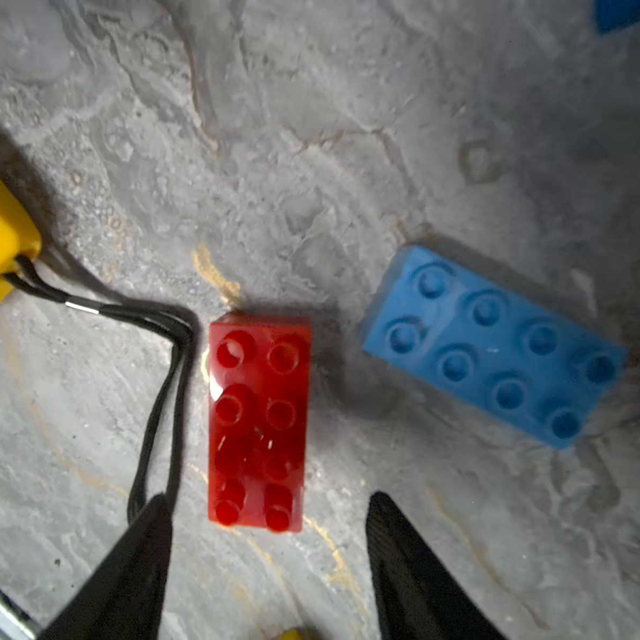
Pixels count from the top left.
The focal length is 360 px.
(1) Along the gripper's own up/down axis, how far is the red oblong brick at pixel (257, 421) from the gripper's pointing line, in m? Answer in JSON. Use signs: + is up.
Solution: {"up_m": 0.008}
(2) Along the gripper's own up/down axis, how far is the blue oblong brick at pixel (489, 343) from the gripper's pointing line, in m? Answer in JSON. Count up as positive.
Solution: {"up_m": 0.035}
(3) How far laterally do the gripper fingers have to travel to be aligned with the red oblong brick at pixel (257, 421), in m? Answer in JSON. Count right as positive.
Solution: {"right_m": -0.005}
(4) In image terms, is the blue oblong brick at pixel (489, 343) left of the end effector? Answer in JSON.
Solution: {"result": false}
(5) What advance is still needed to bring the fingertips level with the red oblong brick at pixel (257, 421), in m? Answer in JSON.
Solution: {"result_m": 0.025}
